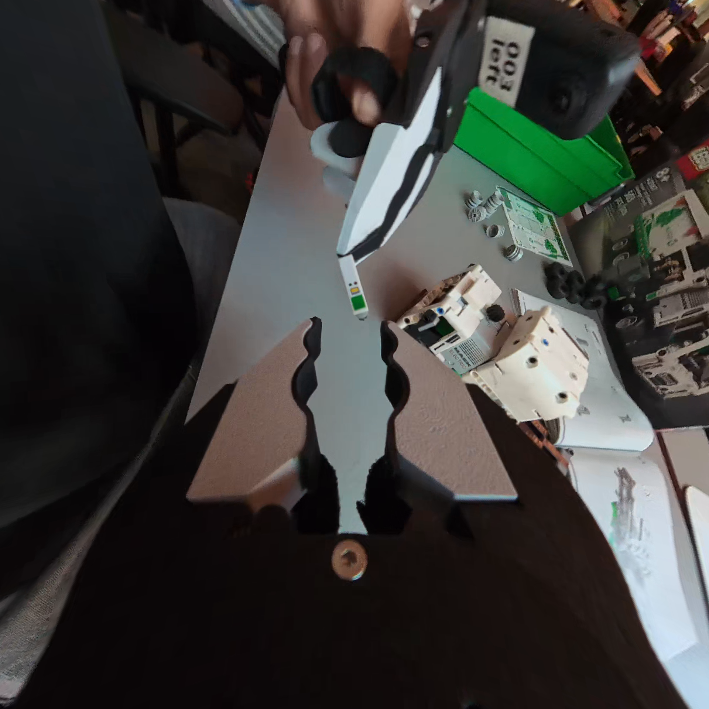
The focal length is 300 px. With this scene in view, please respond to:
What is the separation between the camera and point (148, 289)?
9.00 inches

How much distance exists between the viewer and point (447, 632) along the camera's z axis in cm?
4.2

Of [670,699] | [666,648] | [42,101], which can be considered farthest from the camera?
[666,648]

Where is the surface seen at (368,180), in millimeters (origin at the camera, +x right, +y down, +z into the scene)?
(7, -86, 148)

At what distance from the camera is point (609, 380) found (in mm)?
395

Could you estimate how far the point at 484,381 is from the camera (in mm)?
228

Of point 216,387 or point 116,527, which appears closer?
point 116,527

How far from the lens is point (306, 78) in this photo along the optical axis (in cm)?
18.5

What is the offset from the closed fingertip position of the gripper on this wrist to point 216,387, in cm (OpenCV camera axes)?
(-8.5, 3.6, 3.3)

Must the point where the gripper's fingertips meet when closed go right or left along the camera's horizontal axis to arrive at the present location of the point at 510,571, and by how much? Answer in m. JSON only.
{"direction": "right", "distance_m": 0.026}

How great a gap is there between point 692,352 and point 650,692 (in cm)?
50.5

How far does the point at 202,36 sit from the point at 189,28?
0.116 feet

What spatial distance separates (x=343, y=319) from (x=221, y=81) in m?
0.331

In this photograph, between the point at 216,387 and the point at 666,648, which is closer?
the point at 216,387

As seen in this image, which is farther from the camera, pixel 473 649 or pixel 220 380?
pixel 220 380

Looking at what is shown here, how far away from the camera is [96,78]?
0.151 meters

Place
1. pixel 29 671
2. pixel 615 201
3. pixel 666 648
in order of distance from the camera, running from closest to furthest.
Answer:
pixel 29 671, pixel 666 648, pixel 615 201

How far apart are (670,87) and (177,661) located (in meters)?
5.019

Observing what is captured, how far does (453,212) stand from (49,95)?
14.48 inches

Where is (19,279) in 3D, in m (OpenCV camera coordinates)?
(-0.153, -0.034, 0.136)

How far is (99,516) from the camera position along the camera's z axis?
245 mm

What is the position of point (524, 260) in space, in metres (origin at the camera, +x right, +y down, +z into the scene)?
(0.241, -0.134, 0.421)

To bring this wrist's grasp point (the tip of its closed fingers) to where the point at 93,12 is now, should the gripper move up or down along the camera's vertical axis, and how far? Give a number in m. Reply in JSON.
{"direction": "up", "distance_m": 0.152}

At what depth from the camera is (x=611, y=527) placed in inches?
11.52

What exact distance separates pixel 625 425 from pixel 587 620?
41.0 centimetres

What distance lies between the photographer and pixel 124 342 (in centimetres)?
21.3

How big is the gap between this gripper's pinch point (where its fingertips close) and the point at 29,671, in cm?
33.9
